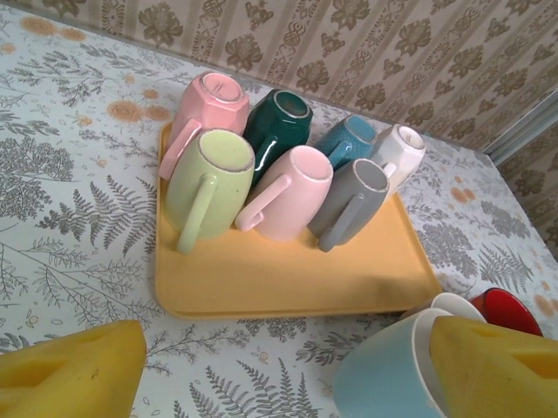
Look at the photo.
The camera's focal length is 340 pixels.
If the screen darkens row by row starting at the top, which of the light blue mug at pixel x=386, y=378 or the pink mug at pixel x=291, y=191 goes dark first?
The pink mug
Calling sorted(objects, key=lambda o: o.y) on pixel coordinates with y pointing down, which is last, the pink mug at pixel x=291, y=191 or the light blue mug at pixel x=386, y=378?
The light blue mug
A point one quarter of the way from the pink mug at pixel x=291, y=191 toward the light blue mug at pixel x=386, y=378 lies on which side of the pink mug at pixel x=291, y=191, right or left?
Right
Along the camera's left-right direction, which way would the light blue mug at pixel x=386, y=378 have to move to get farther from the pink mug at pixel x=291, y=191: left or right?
Right
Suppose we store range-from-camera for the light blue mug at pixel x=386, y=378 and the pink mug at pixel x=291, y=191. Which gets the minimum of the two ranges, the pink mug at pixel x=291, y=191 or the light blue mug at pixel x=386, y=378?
The light blue mug
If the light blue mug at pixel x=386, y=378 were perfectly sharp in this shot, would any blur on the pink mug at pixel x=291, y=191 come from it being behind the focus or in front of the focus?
Behind the focus
